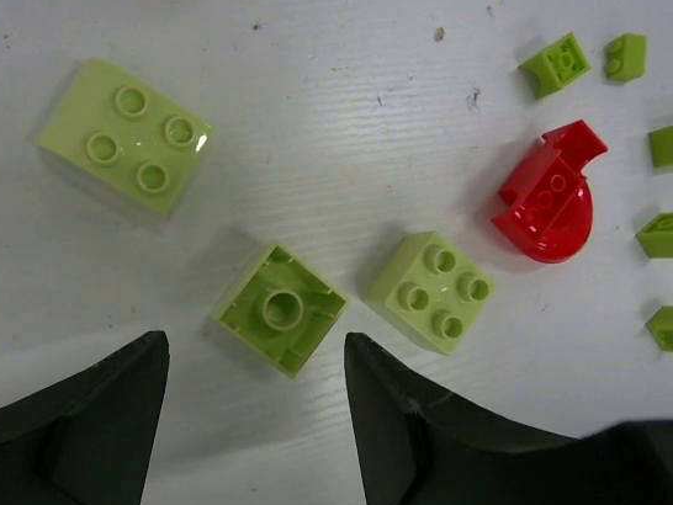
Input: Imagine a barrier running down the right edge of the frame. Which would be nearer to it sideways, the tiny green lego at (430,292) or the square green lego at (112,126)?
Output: the tiny green lego
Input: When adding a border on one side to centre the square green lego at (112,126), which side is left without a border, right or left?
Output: right
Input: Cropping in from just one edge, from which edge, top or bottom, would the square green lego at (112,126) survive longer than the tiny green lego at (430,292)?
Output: bottom
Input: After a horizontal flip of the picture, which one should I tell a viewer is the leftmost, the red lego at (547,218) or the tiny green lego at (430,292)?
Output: the red lego
